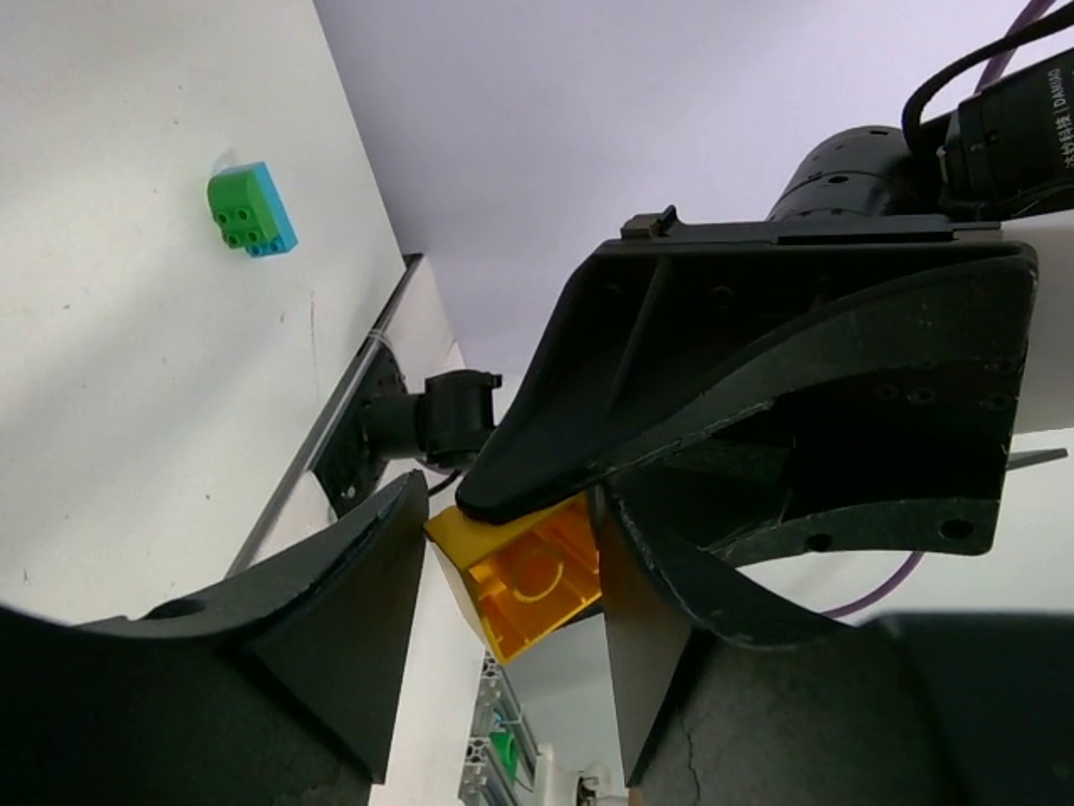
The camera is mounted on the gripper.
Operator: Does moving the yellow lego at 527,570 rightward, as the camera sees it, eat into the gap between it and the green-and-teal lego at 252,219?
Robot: no
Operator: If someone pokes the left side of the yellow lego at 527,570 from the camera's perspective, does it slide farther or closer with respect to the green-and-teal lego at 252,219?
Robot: farther
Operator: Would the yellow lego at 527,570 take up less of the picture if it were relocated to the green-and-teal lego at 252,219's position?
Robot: yes
